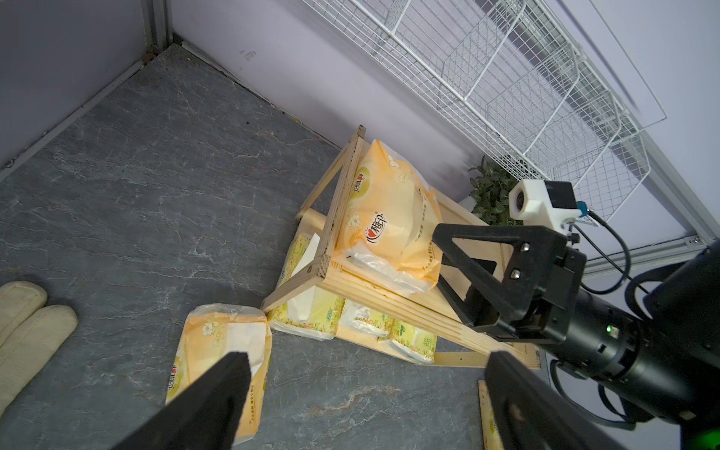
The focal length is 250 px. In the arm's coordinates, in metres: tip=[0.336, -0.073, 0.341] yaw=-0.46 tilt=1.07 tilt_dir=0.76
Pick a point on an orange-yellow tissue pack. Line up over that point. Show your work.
Orange-yellow tissue pack: pixel (391, 221)
Where the gripper would land: (231, 368)
Error right in the picture ≈ 0.069 m
Error up in the picture ≈ 0.108 m
Picture right, in the arm's axes = (cos(yaw), sin(yaw)) = (cos(-0.46), sin(-0.46)) = (0.896, -0.444)
Picture up, in the arm's axes = (-sin(yaw), cos(yaw)) = (0.444, 0.896)
Move = error right · picture right + error up · picture up = 0.069 · (0.896, -0.444) + 0.108 · (0.444, 0.896) = (0.110, 0.066) m
Target = tip + move = (0.336, -0.073) + (0.110, 0.066) = (0.446, -0.007) m
Length of the move = √(0.110² + 0.066²) = 0.128 m
Lined up to begin with (within 0.02 m)? 0.128 ≥ 0.02, so no
